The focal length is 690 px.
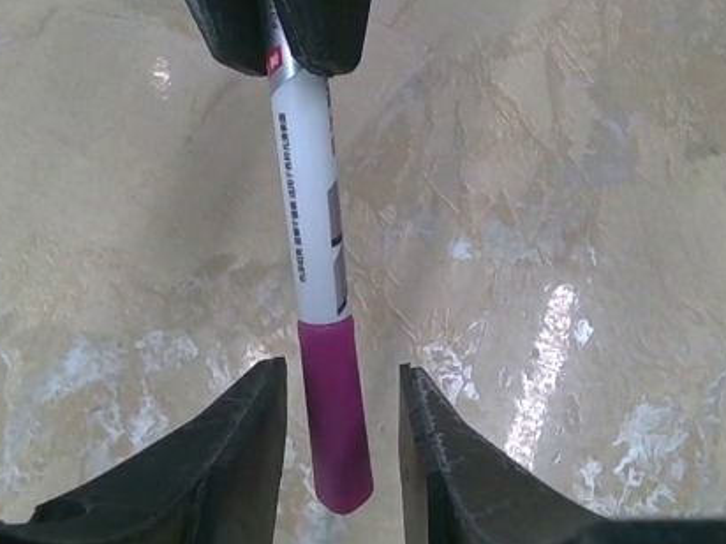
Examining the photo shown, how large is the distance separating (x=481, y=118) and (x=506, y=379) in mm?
104

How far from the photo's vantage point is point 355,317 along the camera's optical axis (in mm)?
250

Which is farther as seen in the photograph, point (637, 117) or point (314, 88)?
point (637, 117)

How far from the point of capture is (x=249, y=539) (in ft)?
0.341

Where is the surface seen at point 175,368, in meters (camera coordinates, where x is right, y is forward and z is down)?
(-0.066, 0.243, 0.034)

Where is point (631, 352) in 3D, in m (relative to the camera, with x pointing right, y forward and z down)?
(0.099, 0.249, 0.030)

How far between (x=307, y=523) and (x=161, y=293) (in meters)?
0.096

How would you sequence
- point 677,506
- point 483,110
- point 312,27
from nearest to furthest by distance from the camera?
point 312,27
point 677,506
point 483,110

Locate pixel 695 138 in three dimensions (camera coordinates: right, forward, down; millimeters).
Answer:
(134, 273, -54)

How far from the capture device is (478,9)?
287 millimetres

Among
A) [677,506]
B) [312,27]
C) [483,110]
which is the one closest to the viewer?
[312,27]

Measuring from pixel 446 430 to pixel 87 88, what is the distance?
228 millimetres

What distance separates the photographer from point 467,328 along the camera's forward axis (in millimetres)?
250

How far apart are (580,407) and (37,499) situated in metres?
0.189

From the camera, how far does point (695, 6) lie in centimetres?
29.0

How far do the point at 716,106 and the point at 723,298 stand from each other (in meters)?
0.082

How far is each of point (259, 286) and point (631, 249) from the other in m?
0.141

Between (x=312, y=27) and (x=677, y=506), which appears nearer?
(x=312, y=27)

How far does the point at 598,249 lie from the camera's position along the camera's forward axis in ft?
0.851

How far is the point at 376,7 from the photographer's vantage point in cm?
28.6

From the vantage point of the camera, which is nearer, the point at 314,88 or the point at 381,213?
the point at 314,88

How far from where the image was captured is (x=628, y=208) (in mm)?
264

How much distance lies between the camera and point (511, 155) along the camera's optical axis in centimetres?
26.9
